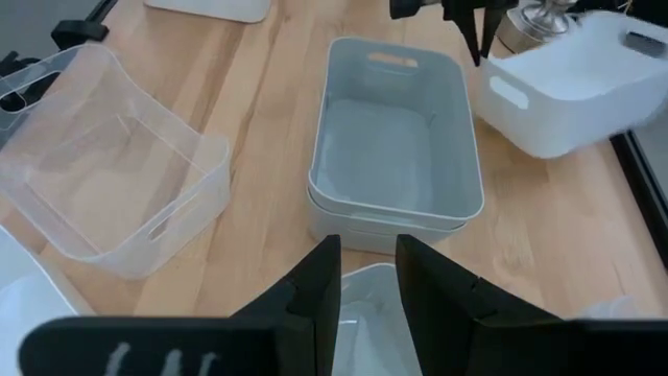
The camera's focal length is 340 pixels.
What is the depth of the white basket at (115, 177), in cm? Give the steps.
Real size: about 17.9 cm
Edges: (44, 234), (148, 95)
Apparent size = sqrt((148 - 44)^2 + (234 - 95)^2) = 174 px
Depth = focal length * real size / apparent size = 340 * 17.9 / 174 = 35.0 cm
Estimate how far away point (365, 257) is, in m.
0.33
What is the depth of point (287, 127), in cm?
39.3
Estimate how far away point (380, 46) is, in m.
0.34
